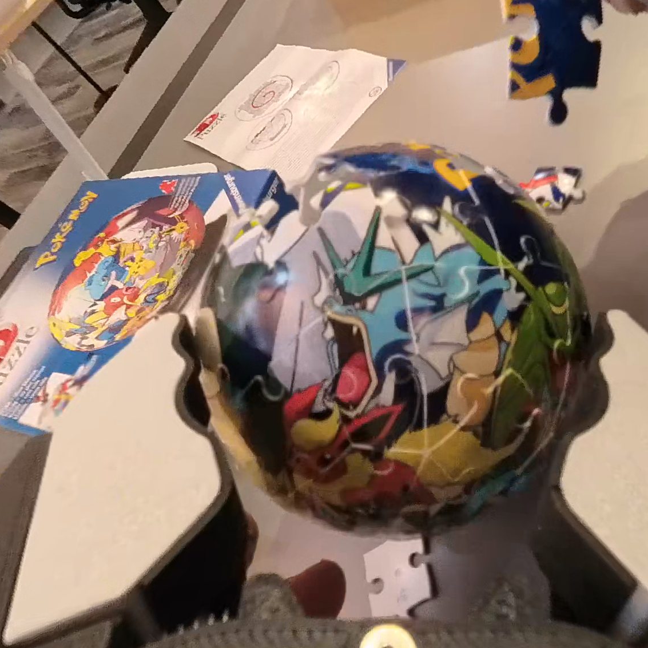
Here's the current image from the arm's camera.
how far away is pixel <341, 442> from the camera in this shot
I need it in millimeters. I'd say 102 millimeters.
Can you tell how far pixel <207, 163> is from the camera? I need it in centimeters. It's roughly 45.3 centimeters from the lens.
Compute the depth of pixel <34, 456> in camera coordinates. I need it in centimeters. Roughly 8.4 centimeters from the viewpoint.
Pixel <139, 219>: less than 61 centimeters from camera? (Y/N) Y
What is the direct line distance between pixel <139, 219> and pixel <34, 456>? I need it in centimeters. I'd say 28.2 centimeters.
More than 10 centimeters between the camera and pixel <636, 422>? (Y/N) N
